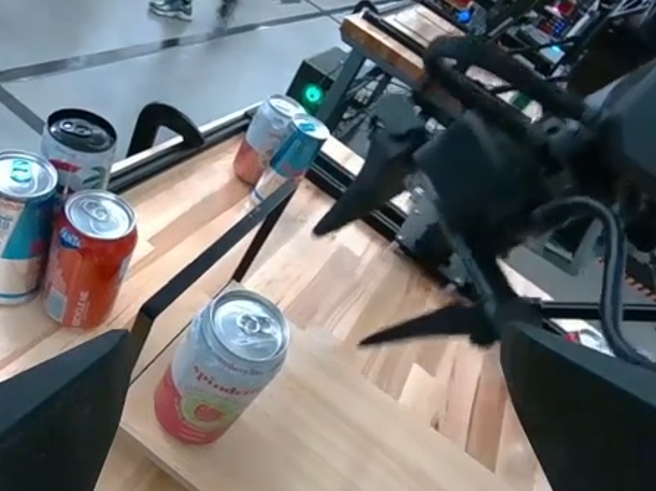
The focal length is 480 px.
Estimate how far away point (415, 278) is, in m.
0.732
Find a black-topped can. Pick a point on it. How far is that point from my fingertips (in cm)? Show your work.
Where the fingertips would meet: at (307, 352), depth ≈ 11.0 cm
Black-topped can: at (78, 137), depth ≈ 37.9 cm
Ahead = object depth − fingertip depth = 37.9 − 11.0 = 26.9 cm
Right of the fingertips ≈ -15.7 cm
Down from the fingertips ≈ -12.4 cm
Straight-line distance = √(ahead² + right² + down²) = √(26.9² + (-15.7)² + (-12.4)²) = 33.5 cm
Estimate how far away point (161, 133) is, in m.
0.721
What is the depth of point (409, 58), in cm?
165.5
